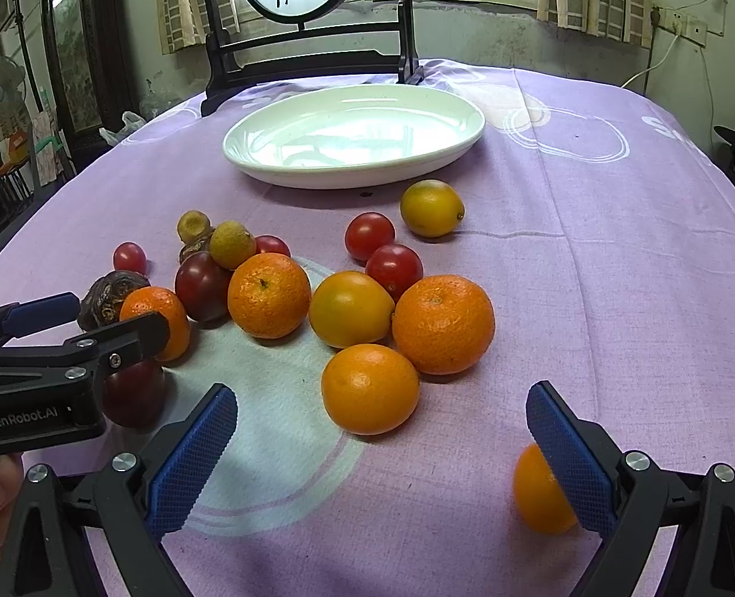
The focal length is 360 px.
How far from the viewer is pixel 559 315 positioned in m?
0.175

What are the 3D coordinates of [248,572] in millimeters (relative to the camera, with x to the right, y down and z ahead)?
(-48, 109, 106)

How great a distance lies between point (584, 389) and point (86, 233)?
1.455 ft

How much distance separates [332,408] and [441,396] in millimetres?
51

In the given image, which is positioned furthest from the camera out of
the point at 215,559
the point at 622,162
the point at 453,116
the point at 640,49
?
the point at 640,49

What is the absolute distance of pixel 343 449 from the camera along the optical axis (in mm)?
143

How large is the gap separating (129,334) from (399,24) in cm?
50.5

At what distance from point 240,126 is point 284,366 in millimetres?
287

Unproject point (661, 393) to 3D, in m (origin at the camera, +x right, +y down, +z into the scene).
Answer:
(0.146, 0.050, 0.130)

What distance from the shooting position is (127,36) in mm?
1015

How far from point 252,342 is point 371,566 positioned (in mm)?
126

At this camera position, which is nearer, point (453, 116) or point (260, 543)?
point (260, 543)

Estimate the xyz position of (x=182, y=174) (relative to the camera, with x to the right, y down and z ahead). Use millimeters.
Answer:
(-206, -134, 342)

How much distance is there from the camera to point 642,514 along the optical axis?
1.78 inches

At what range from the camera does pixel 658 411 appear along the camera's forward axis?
12.5 cm

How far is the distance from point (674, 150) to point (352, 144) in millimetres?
391

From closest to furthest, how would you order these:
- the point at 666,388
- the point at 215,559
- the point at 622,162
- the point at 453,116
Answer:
the point at 215,559
the point at 666,388
the point at 622,162
the point at 453,116

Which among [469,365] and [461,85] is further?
[461,85]

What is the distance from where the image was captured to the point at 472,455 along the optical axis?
0.440 feet

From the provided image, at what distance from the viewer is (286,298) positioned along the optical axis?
0.555ft

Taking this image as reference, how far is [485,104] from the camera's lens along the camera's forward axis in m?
0.384

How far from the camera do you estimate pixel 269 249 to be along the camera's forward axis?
205mm

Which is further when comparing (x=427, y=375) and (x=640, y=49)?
(x=640, y=49)
